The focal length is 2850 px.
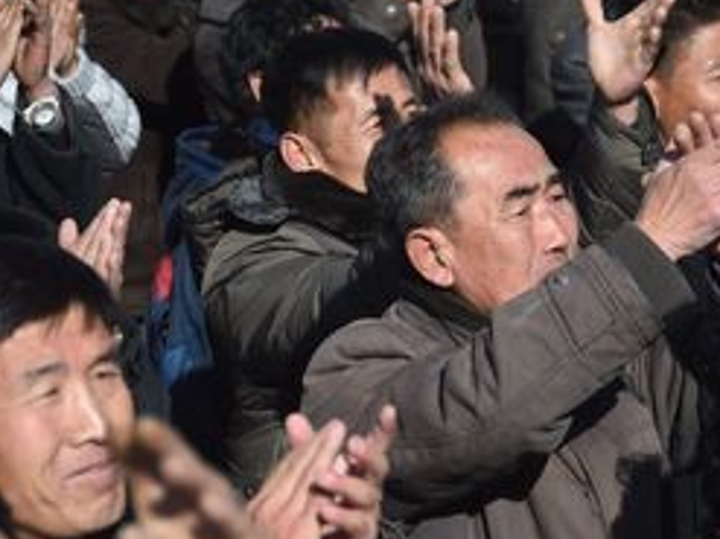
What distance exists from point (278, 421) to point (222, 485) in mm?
3341

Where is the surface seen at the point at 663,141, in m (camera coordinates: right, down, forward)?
(0.70, -0.30, 6.62)

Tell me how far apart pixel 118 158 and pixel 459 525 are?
9.81 feet

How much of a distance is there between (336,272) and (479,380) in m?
1.29

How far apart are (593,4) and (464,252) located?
5.15ft

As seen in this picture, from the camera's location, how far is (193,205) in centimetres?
651

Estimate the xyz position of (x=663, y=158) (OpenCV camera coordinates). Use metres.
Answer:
(0.66, -0.24, 6.17)

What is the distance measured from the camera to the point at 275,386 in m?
6.03

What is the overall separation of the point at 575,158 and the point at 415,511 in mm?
1592

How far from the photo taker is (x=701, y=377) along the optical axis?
514cm

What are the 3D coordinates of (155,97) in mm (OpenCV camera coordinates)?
(-603, -510, 8551)

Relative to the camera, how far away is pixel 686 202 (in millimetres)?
4714

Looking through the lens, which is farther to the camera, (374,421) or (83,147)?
(83,147)

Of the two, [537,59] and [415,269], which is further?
[537,59]

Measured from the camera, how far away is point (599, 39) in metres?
6.38

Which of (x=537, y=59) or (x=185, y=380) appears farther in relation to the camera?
(x=537, y=59)

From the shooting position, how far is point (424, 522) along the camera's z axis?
16.0ft

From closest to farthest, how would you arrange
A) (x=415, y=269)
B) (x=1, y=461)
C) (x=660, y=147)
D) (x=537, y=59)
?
(x=1, y=461), (x=415, y=269), (x=660, y=147), (x=537, y=59)

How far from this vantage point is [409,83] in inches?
263

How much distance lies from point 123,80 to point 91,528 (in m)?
4.39

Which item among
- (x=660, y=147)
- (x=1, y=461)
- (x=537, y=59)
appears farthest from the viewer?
(x=537, y=59)

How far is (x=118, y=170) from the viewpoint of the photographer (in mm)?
7973

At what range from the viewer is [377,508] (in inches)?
163
